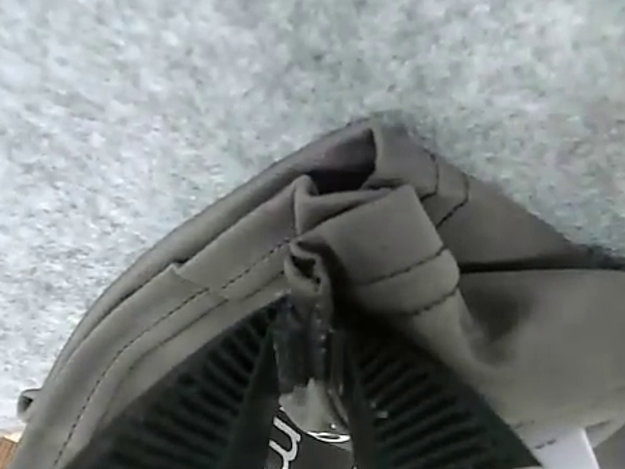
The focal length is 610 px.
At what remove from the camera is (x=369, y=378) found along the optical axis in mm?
103

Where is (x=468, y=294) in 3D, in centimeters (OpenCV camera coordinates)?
(3.1, 1.2, 12.2)

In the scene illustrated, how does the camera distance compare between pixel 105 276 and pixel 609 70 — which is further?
pixel 105 276

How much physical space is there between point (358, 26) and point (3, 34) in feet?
0.197

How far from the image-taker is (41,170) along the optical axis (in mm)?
128

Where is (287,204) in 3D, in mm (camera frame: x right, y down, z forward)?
(-5, -6, 114)

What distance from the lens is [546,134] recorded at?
106 millimetres

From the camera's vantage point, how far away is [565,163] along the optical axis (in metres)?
0.110

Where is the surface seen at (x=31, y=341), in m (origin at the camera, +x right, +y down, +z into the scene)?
(-0.080, 0.031, 0.181)

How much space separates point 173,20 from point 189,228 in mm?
46

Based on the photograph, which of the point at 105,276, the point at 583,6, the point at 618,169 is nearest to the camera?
the point at 583,6

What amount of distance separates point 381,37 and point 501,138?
0.096 ft

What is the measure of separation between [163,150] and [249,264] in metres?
0.029

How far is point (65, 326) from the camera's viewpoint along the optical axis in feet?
0.556

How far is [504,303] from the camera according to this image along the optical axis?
11.9cm

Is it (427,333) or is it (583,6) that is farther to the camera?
(427,333)

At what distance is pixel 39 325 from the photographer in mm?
173

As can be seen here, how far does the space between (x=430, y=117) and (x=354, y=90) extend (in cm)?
1.4

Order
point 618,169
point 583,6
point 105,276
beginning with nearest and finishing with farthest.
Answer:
point 583,6 → point 618,169 → point 105,276

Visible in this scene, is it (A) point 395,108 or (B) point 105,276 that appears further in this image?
(B) point 105,276

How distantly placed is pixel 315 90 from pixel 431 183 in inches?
1.02

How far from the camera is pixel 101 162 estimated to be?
0.124 m

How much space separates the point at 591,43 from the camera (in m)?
0.093
